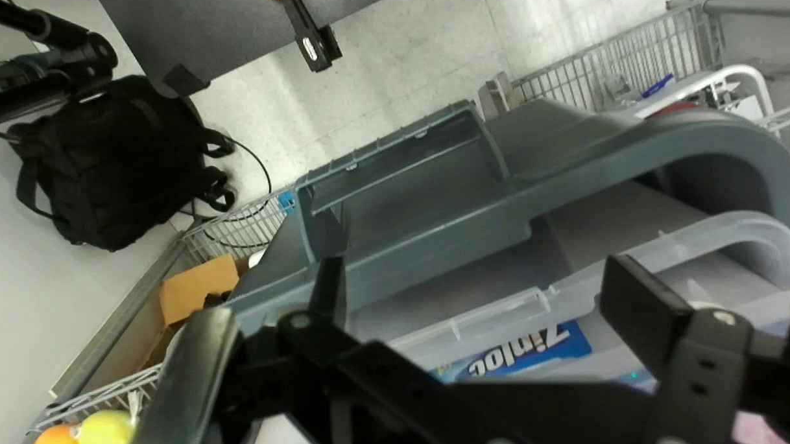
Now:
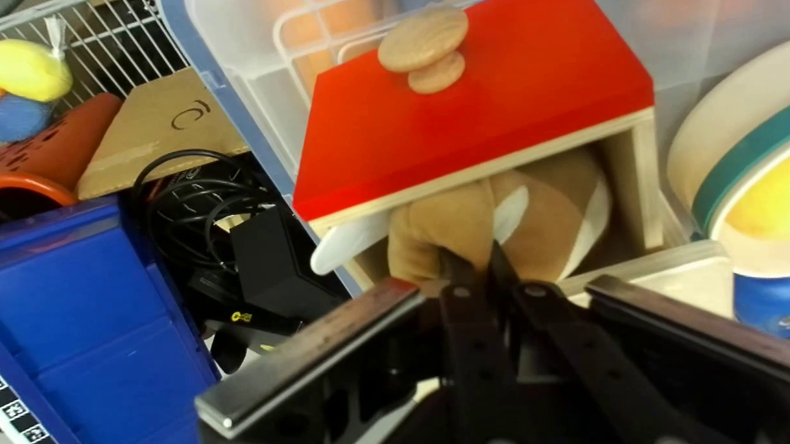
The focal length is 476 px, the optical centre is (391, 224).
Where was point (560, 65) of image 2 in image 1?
out of view
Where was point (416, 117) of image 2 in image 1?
out of view
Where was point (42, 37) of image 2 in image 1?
[124, 404]
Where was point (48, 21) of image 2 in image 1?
[131, 393]
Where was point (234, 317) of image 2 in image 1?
out of view
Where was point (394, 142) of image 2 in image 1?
out of view
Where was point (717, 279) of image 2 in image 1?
out of view
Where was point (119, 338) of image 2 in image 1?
out of view
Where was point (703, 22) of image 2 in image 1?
out of view
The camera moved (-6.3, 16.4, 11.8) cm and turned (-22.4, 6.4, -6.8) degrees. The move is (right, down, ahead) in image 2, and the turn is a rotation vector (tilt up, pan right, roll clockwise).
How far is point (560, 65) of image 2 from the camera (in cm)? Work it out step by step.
In image 1: out of view, so can't triangulate
Depth by eye ~ 15.1 cm
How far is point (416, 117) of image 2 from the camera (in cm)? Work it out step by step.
In image 1: out of view, so can't triangulate
Depth by eye ~ 16.6 cm
